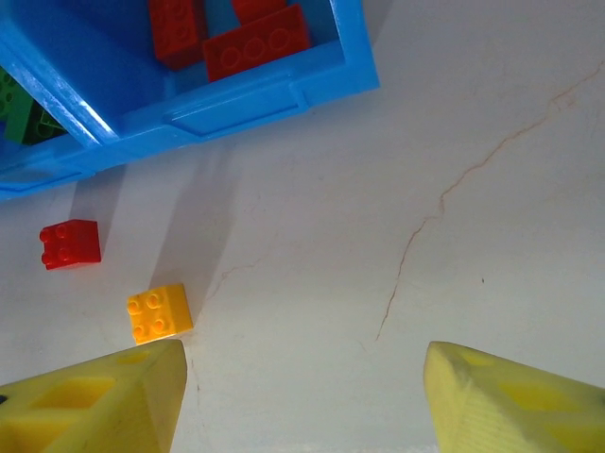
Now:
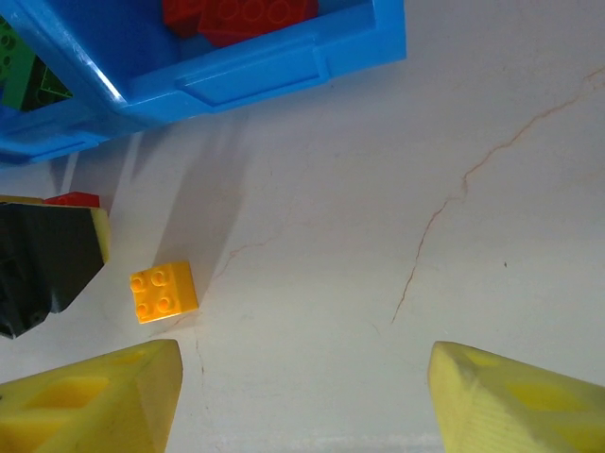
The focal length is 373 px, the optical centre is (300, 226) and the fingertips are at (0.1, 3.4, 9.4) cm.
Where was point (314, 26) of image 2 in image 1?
[291, 63]
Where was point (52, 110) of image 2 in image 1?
[50, 145]
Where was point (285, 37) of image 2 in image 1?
[263, 74]
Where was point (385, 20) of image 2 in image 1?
[353, 56]
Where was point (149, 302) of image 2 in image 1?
[145, 324]
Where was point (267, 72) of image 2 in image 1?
[249, 105]
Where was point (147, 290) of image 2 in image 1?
[142, 313]
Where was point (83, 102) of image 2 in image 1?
[77, 137]
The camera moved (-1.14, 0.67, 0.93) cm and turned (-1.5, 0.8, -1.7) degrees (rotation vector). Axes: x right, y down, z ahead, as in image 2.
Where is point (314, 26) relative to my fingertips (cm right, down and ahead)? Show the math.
Match in image 1: (291, 63)
Lens distortion: small
Corrected for the turn = (291, 63) rotated by (1.5, -0.8, 1.7) degrees = (291, 51)
Parallax in y = 51 − 26 = 25 px
Pixels from centre = 51 − 226 = -175 px
Depth = (focal length × move down − pixels from centre × move ahead) / parallax = (373 × 0.67 − (-175) × 0.93) / 25 = (249.91 − (-162.75)) / 25 = 412.66 / 25 = 16.5 cm
Right of the camera = (x − centre x) × depth / focal length = (314 − 300) × 16.5 / 373 = 0.6 cm
Down from the camera = (y − centre y) × depth / focal length = (26 − 226) × 16.5 / 373 = -8.8 cm
Offset = (right, down, depth) − fingertips = (0.6, -8.8, 16.5) − (0.1, 3.4, 9.4) = (0.5, -12.2, 7.1) cm
If I closed now, would that point be between the fingertips? no
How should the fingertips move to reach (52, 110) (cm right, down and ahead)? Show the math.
Match in image 1: (50, 145)
Lens distortion: small
Corrected for the turn = (50, 145) rotated by (1.5, -0.8, 1.7) degrees = (43, 126)
Parallax in y = 126 − 110 = 16 px
Pixels from centre = 126 − 226 = -100 px
Depth = (focal length × move down − pixels from centre × move ahead) / parallax = (373 × 0.67 − (-100) × 0.93) / 16 = (249.91 − (-93)) / 16 = 342.91 / 16 = 21.4 cm
Right of the camera ≈ -14.4 cm
Down from the camera ≈ -6.7 cm
Offset = (right, down, depth) − fingertips = (-14.4, -6.7, 21.4) − (0.1, 3.4, 9.4) = (-14.5, -10.1, 12.0) cm
If I closed now, would that point be between the fingertips? no
